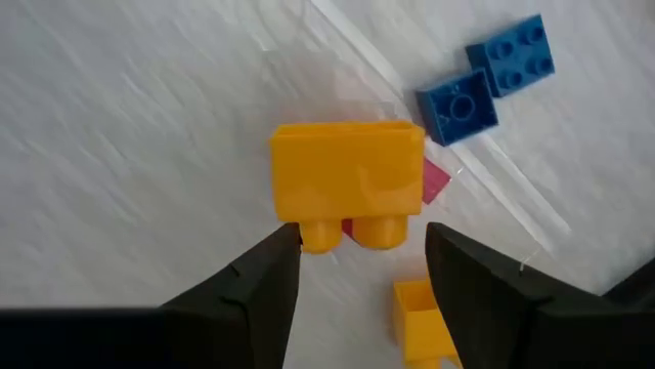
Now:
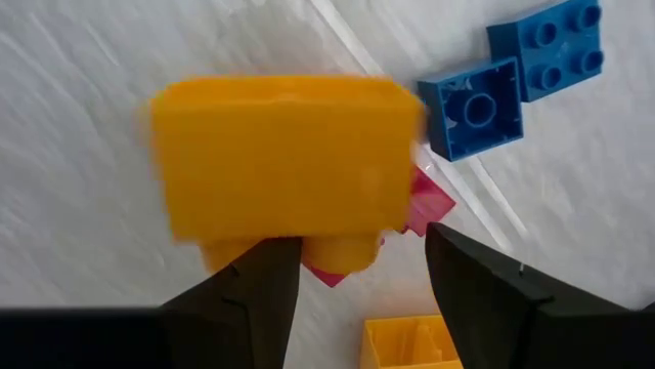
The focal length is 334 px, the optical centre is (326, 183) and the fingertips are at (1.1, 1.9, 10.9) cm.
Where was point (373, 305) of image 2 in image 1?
[400, 269]
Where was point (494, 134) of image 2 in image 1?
[476, 124]
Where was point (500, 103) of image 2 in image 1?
[477, 101]
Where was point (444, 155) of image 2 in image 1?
[440, 142]
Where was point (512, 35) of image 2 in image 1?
[481, 52]
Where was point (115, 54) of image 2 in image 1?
[202, 91]
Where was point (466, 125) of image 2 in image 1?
[453, 119]
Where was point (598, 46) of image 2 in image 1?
[549, 52]
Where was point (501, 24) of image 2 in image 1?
[474, 44]
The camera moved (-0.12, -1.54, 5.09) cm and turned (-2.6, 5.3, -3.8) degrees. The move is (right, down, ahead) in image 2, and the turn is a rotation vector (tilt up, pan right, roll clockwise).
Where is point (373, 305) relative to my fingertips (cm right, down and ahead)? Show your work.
In image 1: (400, 269)
Lens distortion: small
With the camera's turn undone = (400, 269) rotated by (2.6, -5.3, 3.8) degrees = (362, 255)
Parallax in y = 255 - 305 = -50 px
Pixels from centre = 255 - 183 = 72 px
Depth = (focal length * move down - pixels from centre * move ahead) / parallax = (334 * (-1.54) - 72 * 5.09) / (-50) = (-514.36 - 366.48) / (-50) = -880.84 / (-50) = 17.6 cm
Right of the camera = (x - centre x) * depth / focal length = (373 - 326) * 17.6 / 334 = 2.5 cm
Down from the camera = (y - centre y) * depth / focal length = (305 - 183) * 17.6 / 334 = 6.4 cm
From the fingertips = (right, down, depth) - fingertips = (2.5, 6.4, 17.6) - (1.1, 1.9, 10.9) = (1.4, 4.5, 6.7) cm
Between the fingers? no
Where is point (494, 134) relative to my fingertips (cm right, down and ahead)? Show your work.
In image 1: (476, 124)
Lens distortion: small
With the camera's turn undone = (476, 124) rotated by (2.6, -5.3, 3.8) degrees = (445, 120)
Parallax in x = 445 - 494 = -49 px
Pixels from centre = 445 - 326 = 119 px
Depth = (focal length * move right - pixels from centre * move ahead) / parallax = (334 * (-0.12) - 119 * 5.09) / (-49) = (-40.08 - 605.71) / (-49) = -645.79 / (-49) = 13.2 cm
Right of the camera = (x - centre x) * depth / focal length = (494 - 326) * 13.2 / 334 = 6.6 cm
Down from the camera = (y - centre y) * depth / focal length = (134 - 183) * 13.2 / 334 = -1.9 cm
From the fingertips = (right, down, depth) - fingertips = (6.6, -1.9, 13.2) - (1.1, 1.9, 10.9) = (5.5, -3.8, 2.3) cm
Between the fingers? no
